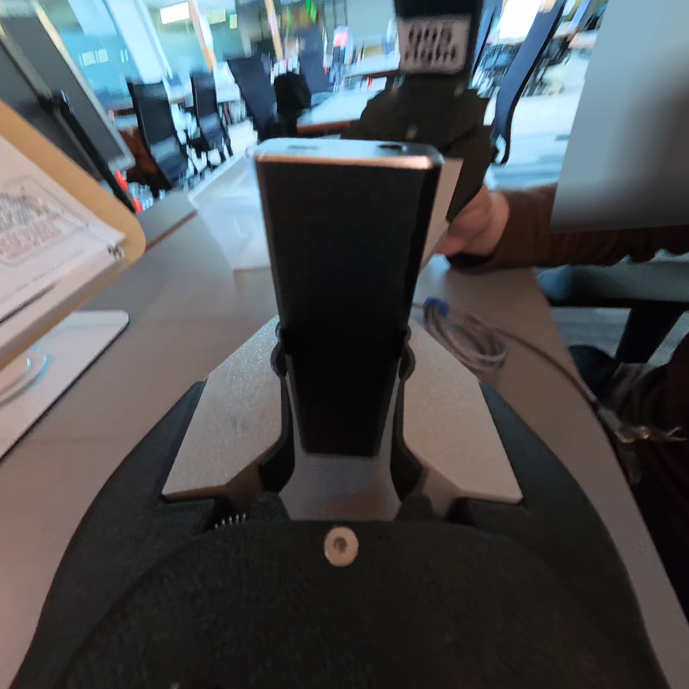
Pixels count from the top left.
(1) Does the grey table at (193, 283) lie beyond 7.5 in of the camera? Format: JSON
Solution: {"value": true}
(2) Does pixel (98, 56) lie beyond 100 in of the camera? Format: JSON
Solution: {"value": true}
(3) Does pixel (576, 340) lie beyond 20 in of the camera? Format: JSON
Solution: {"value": true}
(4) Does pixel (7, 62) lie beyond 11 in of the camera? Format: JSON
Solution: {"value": true}
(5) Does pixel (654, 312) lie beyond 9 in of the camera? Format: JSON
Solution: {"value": true}
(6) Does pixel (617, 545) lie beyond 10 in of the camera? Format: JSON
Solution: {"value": false}
